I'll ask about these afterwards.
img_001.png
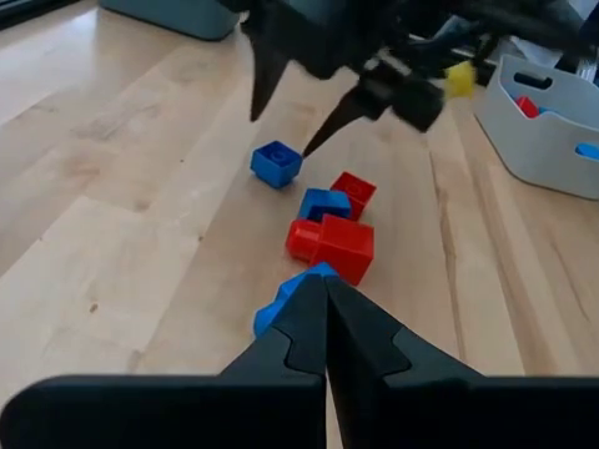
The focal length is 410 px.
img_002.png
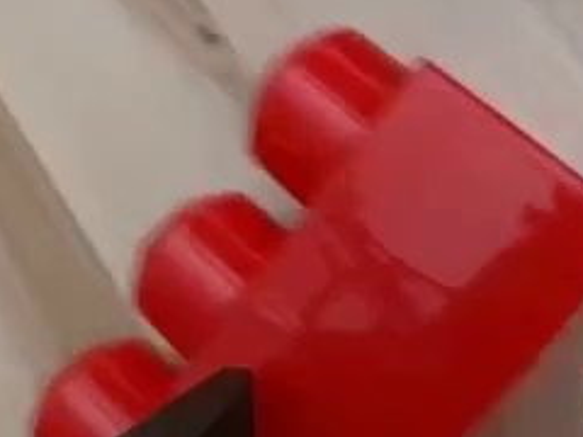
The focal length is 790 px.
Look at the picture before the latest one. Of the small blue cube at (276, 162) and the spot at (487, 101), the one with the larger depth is the spot at (487, 101).
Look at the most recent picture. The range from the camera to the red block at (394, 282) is 10 cm.
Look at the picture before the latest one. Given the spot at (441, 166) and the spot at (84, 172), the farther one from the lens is the spot at (441, 166).
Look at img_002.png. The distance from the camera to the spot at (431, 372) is 10 cm.
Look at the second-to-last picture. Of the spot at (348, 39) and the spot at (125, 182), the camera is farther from the spot at (125, 182).
